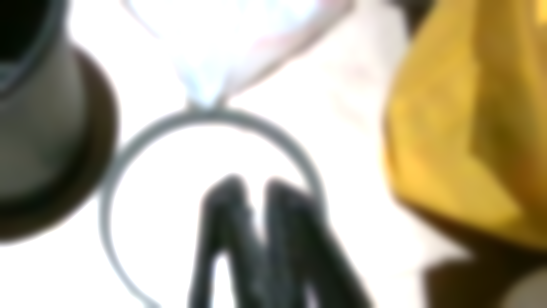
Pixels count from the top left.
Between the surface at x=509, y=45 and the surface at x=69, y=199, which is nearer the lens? the surface at x=509, y=45
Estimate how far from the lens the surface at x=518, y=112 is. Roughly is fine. about 54 cm
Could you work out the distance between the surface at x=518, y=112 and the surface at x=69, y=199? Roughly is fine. about 46 cm
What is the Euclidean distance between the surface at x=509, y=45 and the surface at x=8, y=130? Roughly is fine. about 42 cm
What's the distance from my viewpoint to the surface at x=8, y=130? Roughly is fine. about 57 cm
